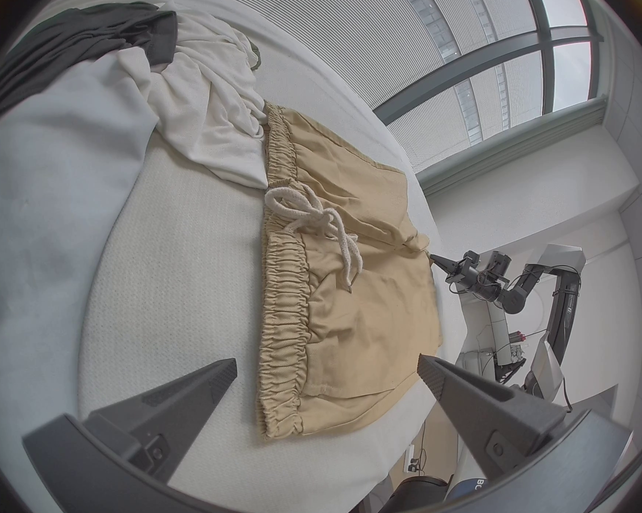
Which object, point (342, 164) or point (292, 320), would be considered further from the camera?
point (342, 164)

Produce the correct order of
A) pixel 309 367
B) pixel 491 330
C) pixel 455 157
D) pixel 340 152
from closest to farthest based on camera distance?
pixel 309 367, pixel 340 152, pixel 455 157, pixel 491 330

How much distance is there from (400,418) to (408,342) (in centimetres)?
11.5

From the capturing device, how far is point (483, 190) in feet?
4.87

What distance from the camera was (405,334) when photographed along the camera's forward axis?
0.887 ft

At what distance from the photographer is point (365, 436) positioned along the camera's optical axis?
0.14 meters

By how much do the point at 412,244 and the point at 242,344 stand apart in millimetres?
343

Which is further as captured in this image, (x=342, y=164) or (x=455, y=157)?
(x=455, y=157)

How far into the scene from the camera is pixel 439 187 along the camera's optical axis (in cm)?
165.9

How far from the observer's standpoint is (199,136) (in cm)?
11.5

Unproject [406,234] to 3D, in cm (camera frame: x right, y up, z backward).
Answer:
(12.8, 3.3, -27.0)

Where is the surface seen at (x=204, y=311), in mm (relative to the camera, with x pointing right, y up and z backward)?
(-67, -31, -96)

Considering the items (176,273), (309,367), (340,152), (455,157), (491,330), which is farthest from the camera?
(491,330)

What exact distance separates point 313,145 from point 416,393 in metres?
0.39

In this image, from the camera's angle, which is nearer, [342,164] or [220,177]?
[220,177]

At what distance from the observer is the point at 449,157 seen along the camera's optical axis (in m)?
1.40

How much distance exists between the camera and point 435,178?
156.7 centimetres

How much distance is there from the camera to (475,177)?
1.51 m

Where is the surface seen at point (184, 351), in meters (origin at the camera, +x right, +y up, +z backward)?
(-0.073, -0.049, -0.080)

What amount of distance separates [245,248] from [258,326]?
0.184 ft

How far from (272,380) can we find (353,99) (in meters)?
0.98

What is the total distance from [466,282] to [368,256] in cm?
40.7

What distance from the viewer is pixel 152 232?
8.8 centimetres
